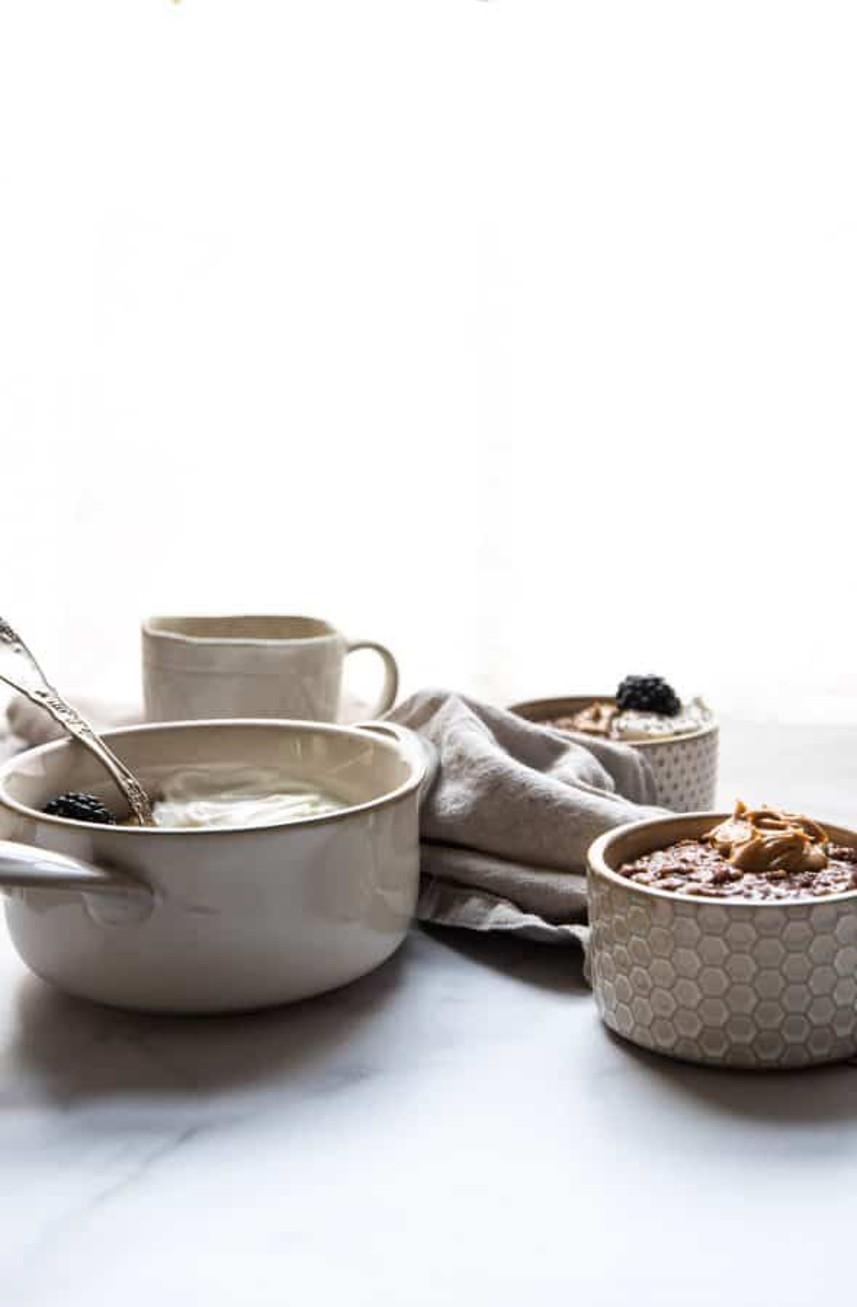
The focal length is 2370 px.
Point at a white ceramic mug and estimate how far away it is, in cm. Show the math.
Position in the image: (250, 668)
Opposite edges: (143, 665), (395, 671)
Size in the image = √((395 − 143)² + (671 − 665)²) = 252 px
Physical size ≈ 13.5 cm
Depth = focal length × physical size / size in the image = 2370 × 13.5 / 252 = 127.0 cm
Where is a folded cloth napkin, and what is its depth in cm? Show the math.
Position in the image: (516, 815)
Opposite edges: (484, 705), (551, 940)
Size in the image = √((551 − 484)² + (940 − 705)²) = 244 px
Physical size ≈ 11.4 cm
Depth = focal length × physical size / size in the image = 2370 × 11.4 / 244 = 110.7 cm
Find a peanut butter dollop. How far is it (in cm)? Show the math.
Position in the image: (770, 841)
Opposite edges: (703, 835), (825, 850)
Size in the image = √((825 − 703)² + (850 − 835)²) = 123 px
Physical size ≈ 5.0 cm
Depth = focal length × physical size / size in the image = 2370 × 5.0 / 123 = 96.3 cm
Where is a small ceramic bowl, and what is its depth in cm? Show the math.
Position in the image: (663, 755)
Opposite edges: (514, 703), (716, 784)
Size in the image = √((716 − 514)² + (784 − 703)²) = 218 px
Physical size ≈ 11.2 cm
Depth = focal length × physical size / size in the image = 2370 × 11.2 / 218 = 121.8 cm
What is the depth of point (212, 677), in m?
1.256
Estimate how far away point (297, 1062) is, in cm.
96.3
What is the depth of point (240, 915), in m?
0.957
